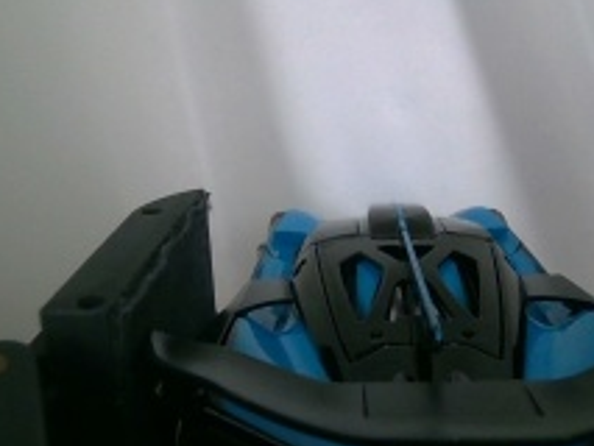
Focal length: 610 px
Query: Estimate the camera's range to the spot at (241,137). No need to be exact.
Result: 0.22 m
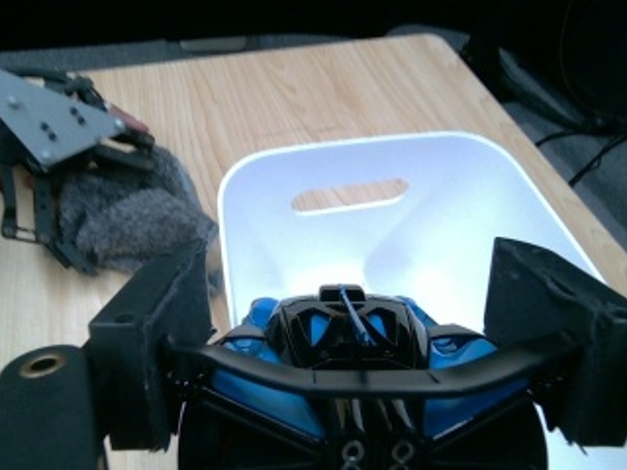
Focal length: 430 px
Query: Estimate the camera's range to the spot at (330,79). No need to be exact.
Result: 0.53 m
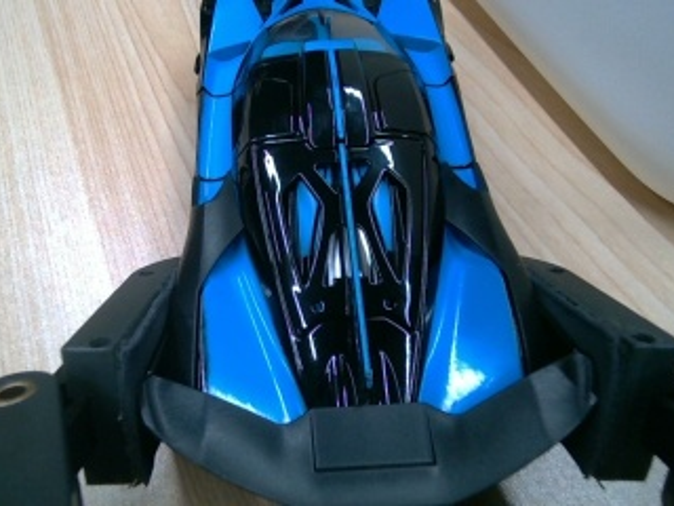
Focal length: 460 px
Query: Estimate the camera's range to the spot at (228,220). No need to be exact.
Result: 0.08 m
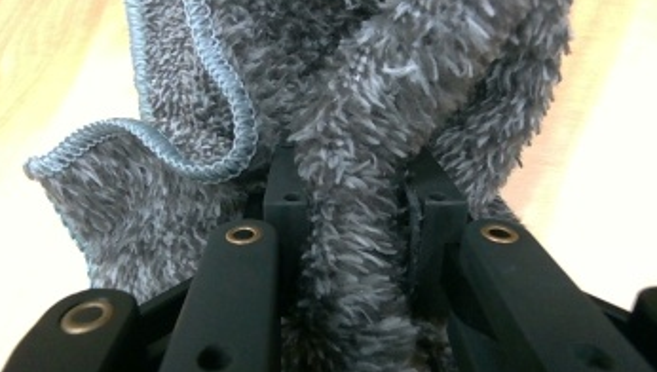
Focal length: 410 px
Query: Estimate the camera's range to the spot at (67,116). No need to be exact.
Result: 0.14 m
